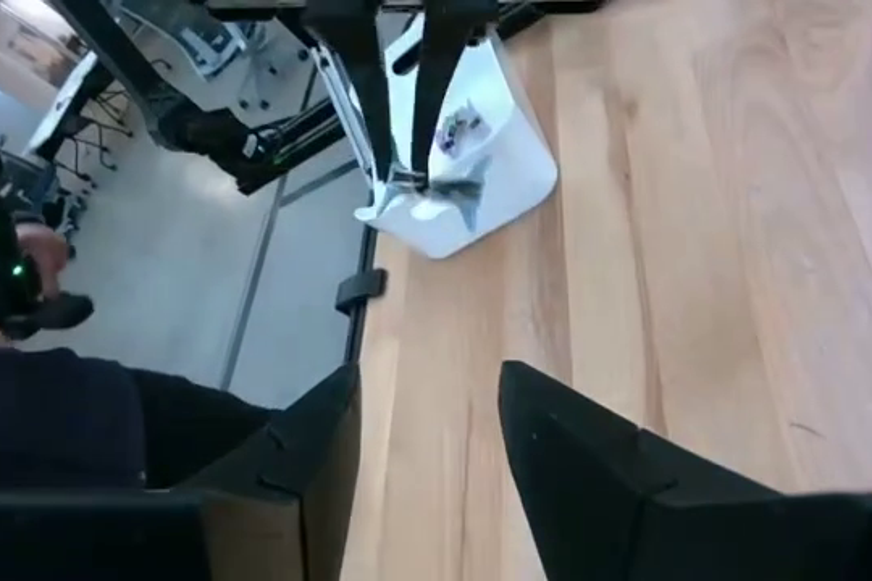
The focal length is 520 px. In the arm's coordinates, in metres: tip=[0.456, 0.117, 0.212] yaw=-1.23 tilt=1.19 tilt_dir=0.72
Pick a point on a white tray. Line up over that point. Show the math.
White tray: at (506, 179)
Spot straight below the gripper: (720, 554)
Offset right in the image ≈ -0.033 m
Offset up in the image ≈ 0.229 m
Image right, in the arm's axes = (cos(yaw), sin(yaw)) = (cos(-1.23), sin(-1.23)) = (0.334, -0.942)
Image up, in the arm's axes = (-sin(yaw), cos(yaw)) = (0.942, 0.334)
Move = offset right × image right + offset up × image up = -0.033 × (0.334, -0.942) + 0.229 × (0.942, 0.334) = (0.205, 0.108) m
Target = tip + move = (0.456, 0.117) + (0.205, 0.108) = (0.661, 0.225) m
Distance to move = √(0.205² + 0.108²) = 0.232 m
Lined up already (within 0.02 m)? 0.232 ≥ 0.02, so no
